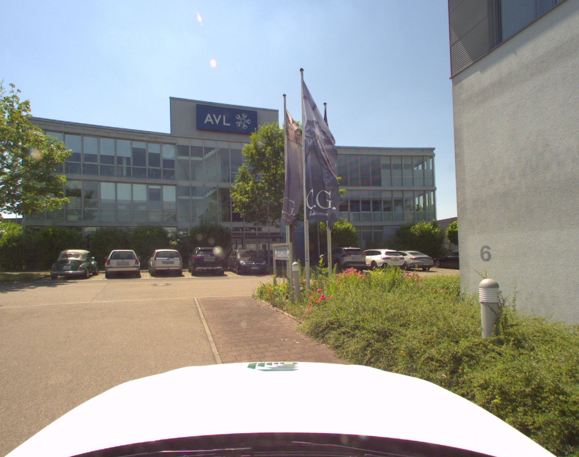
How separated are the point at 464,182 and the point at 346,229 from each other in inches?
714

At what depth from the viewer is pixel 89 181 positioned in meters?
23.6

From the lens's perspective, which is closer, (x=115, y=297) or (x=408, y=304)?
(x=408, y=304)

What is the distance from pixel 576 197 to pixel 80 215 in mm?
27528

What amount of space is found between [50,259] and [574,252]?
24.4m

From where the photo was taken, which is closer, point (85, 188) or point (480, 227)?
point (480, 227)

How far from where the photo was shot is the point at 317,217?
8.15 metres

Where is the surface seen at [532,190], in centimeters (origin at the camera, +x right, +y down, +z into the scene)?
(519, -78, 713)

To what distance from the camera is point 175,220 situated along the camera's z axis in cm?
2637

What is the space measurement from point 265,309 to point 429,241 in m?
24.6

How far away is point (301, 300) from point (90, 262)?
13.7 metres

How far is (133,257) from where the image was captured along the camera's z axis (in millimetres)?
15526

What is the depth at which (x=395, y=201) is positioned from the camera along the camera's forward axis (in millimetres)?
37900

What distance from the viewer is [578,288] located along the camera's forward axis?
248 inches

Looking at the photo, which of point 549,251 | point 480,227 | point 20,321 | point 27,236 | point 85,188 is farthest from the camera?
point 85,188

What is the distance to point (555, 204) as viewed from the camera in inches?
264

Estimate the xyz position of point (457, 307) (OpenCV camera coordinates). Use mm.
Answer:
(2089, 988, 3988)

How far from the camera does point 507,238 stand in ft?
25.0

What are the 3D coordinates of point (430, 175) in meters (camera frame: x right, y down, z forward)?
(14.57, -5.34, 33.85)

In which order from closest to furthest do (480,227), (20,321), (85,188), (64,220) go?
(20,321)
(480,227)
(64,220)
(85,188)

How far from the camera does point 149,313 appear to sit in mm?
6953

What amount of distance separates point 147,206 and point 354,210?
919 inches
